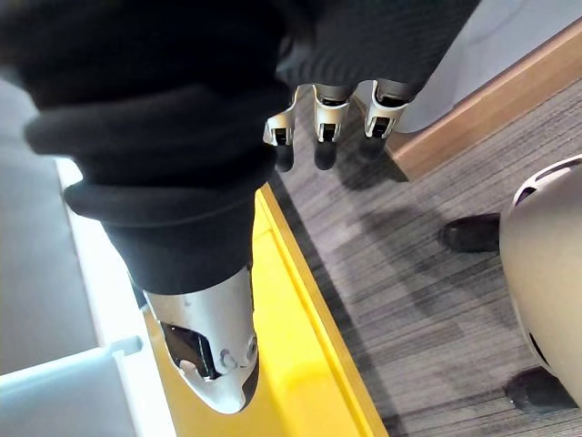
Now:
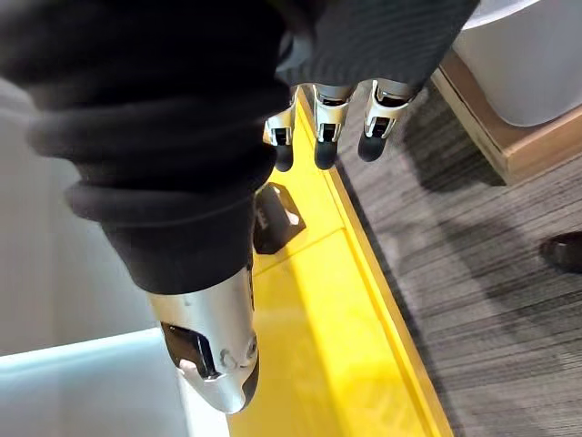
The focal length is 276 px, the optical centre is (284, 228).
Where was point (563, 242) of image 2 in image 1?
[455, 227]
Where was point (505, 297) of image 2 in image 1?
[414, 277]
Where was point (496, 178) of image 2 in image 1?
[401, 175]
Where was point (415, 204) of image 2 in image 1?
[339, 201]
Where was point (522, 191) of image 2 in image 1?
[422, 185]
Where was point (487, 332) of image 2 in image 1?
[403, 310]
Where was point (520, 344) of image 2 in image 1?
[429, 317]
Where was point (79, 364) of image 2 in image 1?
[11, 395]
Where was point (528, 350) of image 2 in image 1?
[436, 322]
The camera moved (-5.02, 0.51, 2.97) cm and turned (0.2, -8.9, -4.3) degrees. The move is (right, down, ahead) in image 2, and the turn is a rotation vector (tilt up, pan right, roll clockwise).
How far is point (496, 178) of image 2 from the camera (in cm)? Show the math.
Same point in image 1: (401, 175)
Lens distortion: small
Without the rotation = (401, 175) rotated by (-0.2, 8.9, 4.3) degrees = (460, 183)
Shift in x = 460 - 496 = -36 px
Pixels from centre = 460 - 284 = 176 px
Depth = (focal length * move right - pixels from centre * move ahead) / shift = (276 * (-5.02) - 176 * 2.97) / (-36) = (-1385.52 - 522.72) / (-36) = -1908.24 / (-36) = 53.0 cm
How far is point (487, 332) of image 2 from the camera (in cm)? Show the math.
Same point in image 1: (403, 310)
Lens distortion: small
Without the rotation = (403, 310) rotated by (-0.2, 8.9, 4.3) degrees = (451, 329)
Shift in x = 451 - 487 = -36 px
Pixels from centre = 451 - 284 = 167 px
Depth = (focal length * move right - pixels from centre * move ahead) / shift = (276 * (-5.02) - 167 * 2.97) / (-36) = (-1385.52 - 495.99) / (-36) = -1881.51 / (-36) = 52.3 cm
